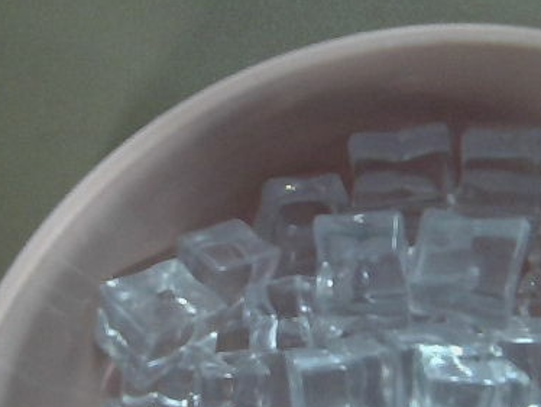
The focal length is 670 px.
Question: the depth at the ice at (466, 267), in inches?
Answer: 6.2 inches.

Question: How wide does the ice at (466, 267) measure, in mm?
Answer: 25 millimetres.

